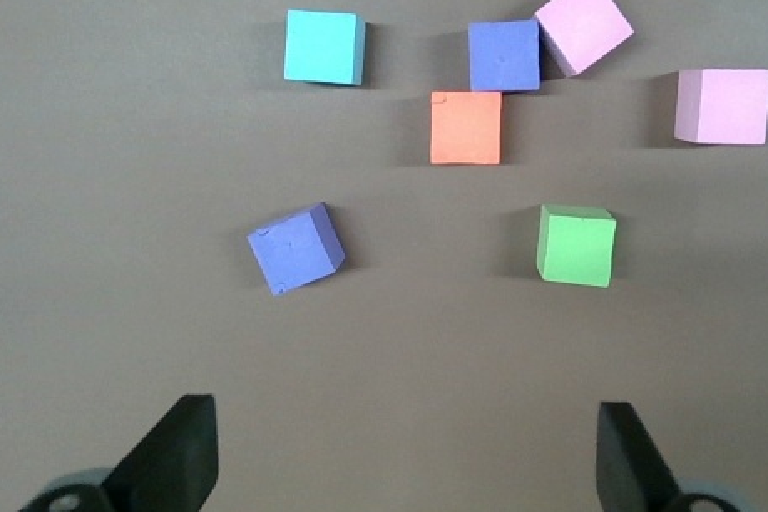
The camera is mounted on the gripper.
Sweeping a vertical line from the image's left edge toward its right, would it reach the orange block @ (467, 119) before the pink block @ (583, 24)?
yes
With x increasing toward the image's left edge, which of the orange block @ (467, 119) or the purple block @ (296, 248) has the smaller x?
the orange block
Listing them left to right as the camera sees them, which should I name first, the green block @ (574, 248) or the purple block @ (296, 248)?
the purple block
